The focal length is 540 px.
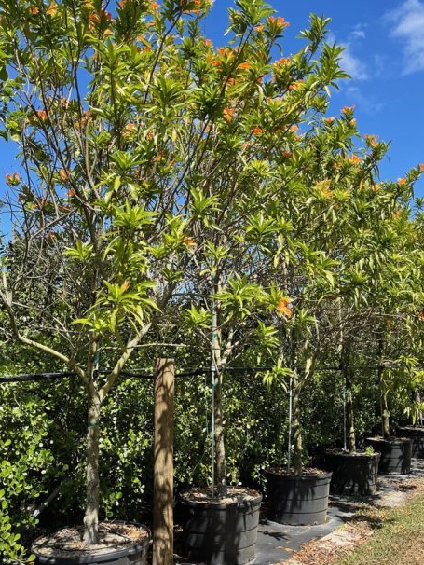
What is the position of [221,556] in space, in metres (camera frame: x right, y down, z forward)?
(0.08, 2.15, 4.32)

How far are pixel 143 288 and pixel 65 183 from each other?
1.45 meters

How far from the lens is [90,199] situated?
3427mm

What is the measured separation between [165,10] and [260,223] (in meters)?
1.34

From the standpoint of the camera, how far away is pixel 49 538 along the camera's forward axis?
3605mm

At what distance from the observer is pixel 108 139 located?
11.2 feet

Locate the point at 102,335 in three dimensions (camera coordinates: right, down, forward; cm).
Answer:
(-61, 29, 305)

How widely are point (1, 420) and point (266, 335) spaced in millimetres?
1805

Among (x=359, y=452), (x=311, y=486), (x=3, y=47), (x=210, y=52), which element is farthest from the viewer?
(x=359, y=452)

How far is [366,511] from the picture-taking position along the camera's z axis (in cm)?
601

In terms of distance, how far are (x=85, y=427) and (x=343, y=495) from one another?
3797 millimetres

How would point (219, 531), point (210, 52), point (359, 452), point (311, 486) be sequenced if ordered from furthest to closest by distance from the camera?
point (359, 452), point (311, 486), point (219, 531), point (210, 52)

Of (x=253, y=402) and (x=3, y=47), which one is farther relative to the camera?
(x=253, y=402)

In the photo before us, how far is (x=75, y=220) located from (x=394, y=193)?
298 cm

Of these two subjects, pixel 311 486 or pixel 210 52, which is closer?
pixel 210 52

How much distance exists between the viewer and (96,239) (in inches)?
127

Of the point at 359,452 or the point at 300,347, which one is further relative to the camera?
the point at 359,452

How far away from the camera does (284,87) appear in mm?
3664

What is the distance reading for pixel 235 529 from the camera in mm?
4332

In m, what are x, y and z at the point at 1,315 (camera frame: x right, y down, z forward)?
(-1.85, 0.29, 4.80)

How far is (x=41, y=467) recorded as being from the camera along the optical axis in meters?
3.88

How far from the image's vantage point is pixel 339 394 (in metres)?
7.75

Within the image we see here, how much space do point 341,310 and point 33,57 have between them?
3.91 meters
